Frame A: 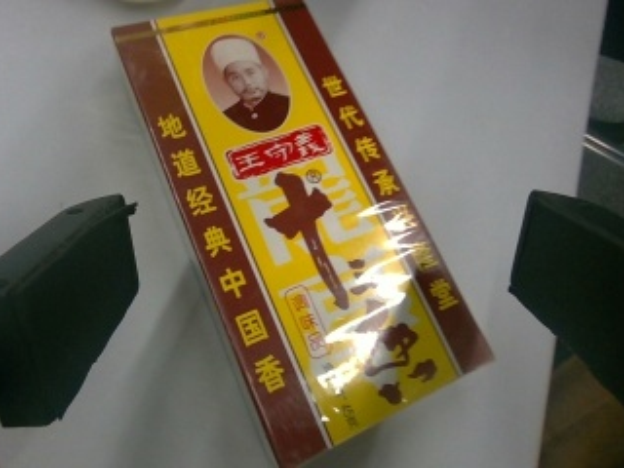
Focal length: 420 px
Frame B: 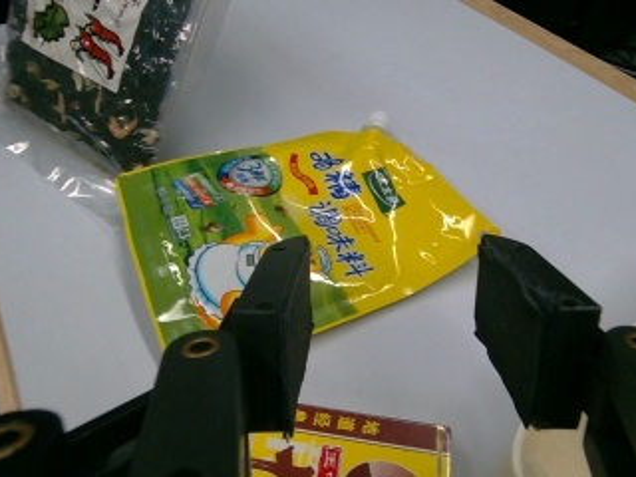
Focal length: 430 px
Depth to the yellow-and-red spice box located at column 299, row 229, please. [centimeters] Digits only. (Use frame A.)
10.4
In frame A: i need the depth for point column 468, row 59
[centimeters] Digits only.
17.5
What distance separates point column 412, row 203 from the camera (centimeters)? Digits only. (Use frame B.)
28.5
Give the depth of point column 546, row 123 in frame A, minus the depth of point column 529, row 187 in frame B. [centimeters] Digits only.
-13.4
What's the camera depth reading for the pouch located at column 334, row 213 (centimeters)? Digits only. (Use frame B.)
28.0
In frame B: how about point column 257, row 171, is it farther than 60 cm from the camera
no
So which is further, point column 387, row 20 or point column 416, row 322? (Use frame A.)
point column 387, row 20
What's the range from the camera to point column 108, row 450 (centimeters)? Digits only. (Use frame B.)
6.6
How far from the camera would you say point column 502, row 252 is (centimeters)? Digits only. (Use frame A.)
14.6
